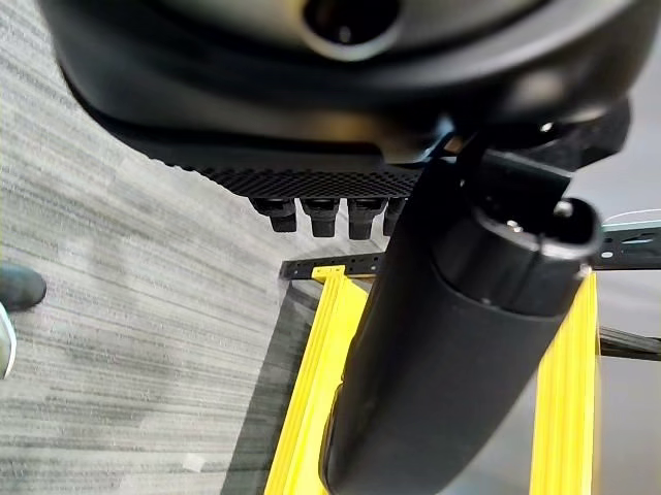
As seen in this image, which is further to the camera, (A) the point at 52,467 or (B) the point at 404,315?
(A) the point at 52,467

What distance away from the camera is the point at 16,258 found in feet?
1.543

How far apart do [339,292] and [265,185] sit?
0.582 metres

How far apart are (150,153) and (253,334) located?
0.741m

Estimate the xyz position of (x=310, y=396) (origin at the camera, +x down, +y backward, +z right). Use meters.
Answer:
(0.259, -0.592, -0.066)

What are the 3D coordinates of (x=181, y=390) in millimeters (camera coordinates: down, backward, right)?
(266, -638, -334)

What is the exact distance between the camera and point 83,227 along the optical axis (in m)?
0.532

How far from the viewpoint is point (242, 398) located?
2.403 ft

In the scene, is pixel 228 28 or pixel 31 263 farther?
pixel 31 263

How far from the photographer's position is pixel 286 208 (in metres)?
0.146

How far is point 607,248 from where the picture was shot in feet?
1.359

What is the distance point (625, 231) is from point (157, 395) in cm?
81.6

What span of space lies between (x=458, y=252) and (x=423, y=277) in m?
0.010

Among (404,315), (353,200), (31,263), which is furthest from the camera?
(31,263)

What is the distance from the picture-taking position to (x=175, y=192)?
63.6 centimetres

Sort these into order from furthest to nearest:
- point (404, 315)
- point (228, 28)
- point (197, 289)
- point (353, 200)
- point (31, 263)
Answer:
point (197, 289)
point (31, 263)
point (353, 200)
point (404, 315)
point (228, 28)

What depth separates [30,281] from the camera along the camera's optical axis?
1.534ft

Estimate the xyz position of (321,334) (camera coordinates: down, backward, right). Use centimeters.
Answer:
(15.3, -63.8, -4.9)

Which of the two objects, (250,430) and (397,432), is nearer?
(397,432)

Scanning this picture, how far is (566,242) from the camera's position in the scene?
0.059 meters

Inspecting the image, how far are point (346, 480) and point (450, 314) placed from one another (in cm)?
6.2

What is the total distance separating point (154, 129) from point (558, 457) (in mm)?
449

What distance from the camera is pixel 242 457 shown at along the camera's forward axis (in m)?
0.729
